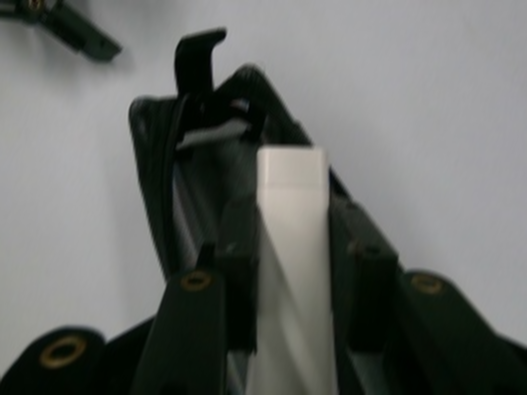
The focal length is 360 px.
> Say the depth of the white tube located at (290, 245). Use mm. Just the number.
97
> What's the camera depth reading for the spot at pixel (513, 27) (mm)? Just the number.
248
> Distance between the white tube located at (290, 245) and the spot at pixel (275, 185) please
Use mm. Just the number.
19
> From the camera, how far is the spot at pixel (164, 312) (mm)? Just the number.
62
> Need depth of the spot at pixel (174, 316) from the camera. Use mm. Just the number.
61
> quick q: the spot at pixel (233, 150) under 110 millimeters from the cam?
no
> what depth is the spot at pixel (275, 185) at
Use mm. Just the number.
106
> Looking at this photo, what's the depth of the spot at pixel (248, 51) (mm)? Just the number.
235
